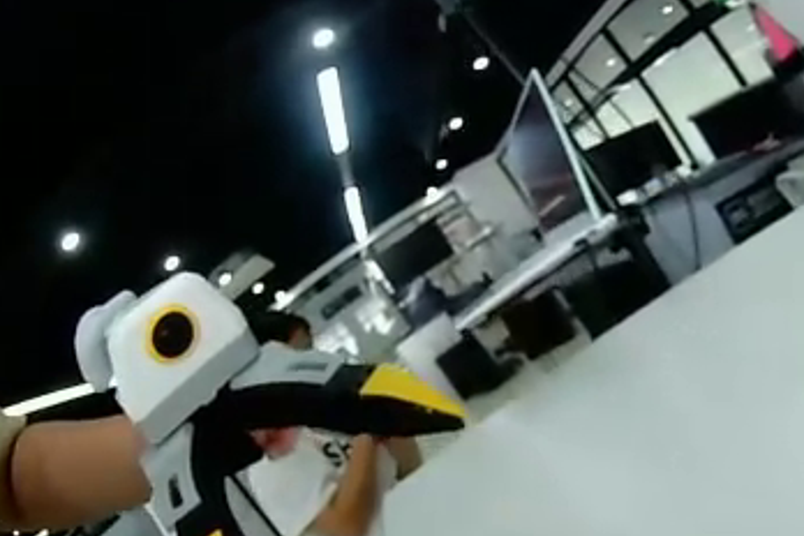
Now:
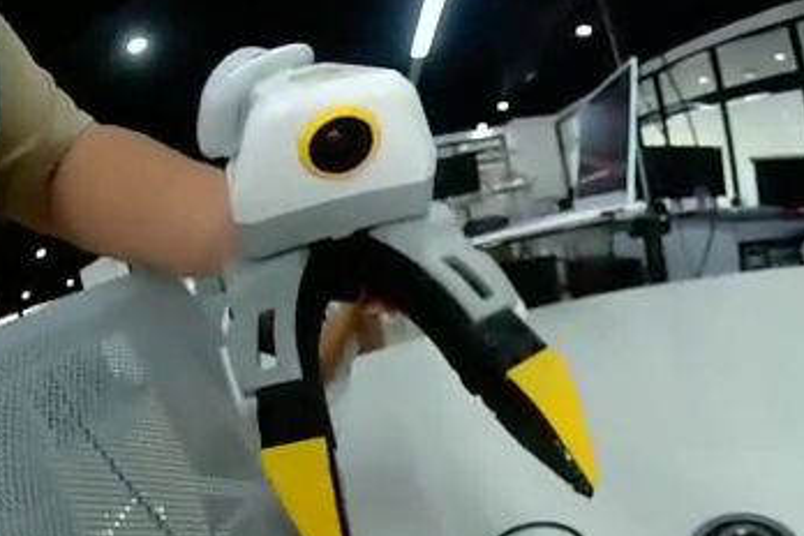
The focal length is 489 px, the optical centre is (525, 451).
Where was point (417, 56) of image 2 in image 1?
[339, 150]
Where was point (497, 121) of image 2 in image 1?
[443, 180]
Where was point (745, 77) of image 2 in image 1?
[646, 43]
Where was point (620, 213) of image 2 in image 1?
[592, 236]
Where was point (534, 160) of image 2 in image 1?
[493, 203]
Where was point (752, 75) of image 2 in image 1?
[651, 38]
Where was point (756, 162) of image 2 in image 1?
[695, 119]
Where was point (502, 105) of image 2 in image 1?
[440, 163]
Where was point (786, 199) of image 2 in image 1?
[739, 143]
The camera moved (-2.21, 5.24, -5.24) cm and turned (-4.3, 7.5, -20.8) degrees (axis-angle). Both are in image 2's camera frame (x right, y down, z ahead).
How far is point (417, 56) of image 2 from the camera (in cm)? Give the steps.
Same point in image 1: (339, 150)
Lens distortion: too large to triangulate
Depth ≈ 256.3 cm
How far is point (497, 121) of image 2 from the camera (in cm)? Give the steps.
Same point in image 1: (443, 180)
Lens distortion: too large to triangulate
Depth ≈ 406.0 cm
